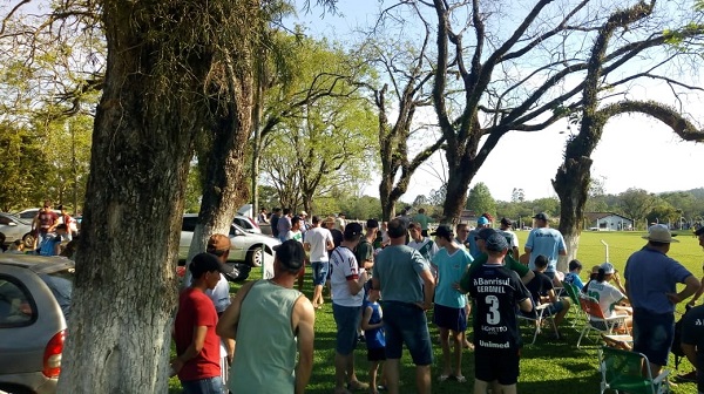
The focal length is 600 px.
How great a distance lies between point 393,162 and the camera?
65.0 feet

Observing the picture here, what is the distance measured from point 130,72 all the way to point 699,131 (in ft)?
44.5

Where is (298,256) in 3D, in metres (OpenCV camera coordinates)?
(-0.31, 0.34, 3.44)

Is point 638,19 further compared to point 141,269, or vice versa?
point 638,19

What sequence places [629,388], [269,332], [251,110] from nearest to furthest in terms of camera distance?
1. [269,332]
2. [629,388]
3. [251,110]

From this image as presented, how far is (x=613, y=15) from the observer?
12.9 metres

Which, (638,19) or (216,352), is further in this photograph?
(638,19)

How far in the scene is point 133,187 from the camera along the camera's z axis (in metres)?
3.38

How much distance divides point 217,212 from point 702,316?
6.32 meters

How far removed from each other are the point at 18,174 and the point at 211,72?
3564 cm

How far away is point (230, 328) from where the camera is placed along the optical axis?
137 inches

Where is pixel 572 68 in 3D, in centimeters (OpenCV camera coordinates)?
(448, -261, 1220)

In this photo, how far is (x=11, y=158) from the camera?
31.2 metres

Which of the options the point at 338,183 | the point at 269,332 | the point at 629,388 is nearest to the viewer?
the point at 269,332

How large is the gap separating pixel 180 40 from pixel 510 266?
13.2 ft

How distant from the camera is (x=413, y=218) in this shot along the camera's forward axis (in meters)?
14.2

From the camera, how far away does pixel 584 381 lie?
730 centimetres

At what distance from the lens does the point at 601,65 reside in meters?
12.4

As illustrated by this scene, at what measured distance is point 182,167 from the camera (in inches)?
142

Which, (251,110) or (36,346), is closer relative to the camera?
(36,346)

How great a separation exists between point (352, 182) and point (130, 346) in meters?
39.6

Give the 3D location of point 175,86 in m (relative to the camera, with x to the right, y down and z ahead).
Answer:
(-1.01, -0.64, 3.44)

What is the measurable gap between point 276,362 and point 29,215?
30481mm
